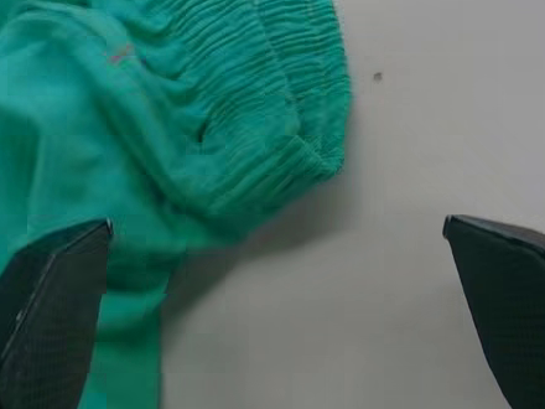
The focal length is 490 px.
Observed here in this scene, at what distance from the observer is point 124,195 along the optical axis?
0.119 meters

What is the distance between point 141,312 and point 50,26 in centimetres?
8.0

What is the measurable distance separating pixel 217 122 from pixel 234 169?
0.57 inches

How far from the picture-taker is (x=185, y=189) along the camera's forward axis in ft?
0.382

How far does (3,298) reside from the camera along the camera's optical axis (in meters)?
0.063

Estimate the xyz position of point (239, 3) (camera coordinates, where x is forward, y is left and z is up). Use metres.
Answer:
(0.124, 0.009, 0.052)

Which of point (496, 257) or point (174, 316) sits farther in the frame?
point (174, 316)

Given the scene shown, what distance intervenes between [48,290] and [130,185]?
5.6cm

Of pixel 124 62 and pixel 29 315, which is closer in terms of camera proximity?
pixel 29 315

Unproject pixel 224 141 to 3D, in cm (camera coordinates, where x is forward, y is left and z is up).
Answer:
(11.8, 1.2, 1.5)

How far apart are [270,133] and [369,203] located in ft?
0.127

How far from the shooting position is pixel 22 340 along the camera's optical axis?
58 mm

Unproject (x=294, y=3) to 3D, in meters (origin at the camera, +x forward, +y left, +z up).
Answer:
(0.127, -0.006, 0.053)

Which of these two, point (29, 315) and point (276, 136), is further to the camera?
point (276, 136)

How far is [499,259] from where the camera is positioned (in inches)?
3.34

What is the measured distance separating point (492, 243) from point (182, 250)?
71mm

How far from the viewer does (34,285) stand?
65mm

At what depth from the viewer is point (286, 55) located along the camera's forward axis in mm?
123

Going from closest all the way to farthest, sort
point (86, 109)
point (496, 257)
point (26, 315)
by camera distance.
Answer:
point (26, 315), point (496, 257), point (86, 109)

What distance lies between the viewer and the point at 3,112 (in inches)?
4.59

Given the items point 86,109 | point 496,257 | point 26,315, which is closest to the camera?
point 26,315

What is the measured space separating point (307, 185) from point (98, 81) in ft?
0.187

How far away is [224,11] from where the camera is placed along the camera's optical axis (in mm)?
124
